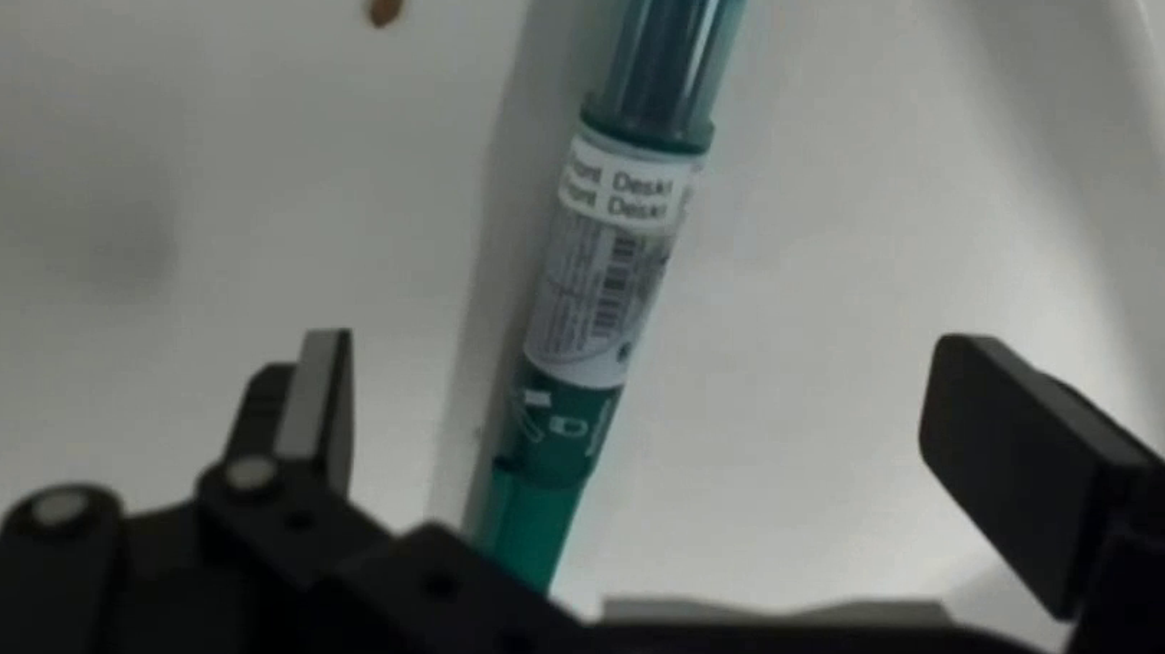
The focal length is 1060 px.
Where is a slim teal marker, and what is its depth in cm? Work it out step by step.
Position in the image: (642, 134)
Endpoints: (550, 231), (664, 271)
Apparent span = √((664 - 550)² + (271 - 231)²) = 121 px
True span ≈ 2.0 cm
Distance = focal length × true span / apparent span = 1060 × 2.0 / 121 = 17.5 cm
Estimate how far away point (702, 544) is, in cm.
22.8
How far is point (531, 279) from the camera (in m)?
0.20
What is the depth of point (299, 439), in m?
0.13
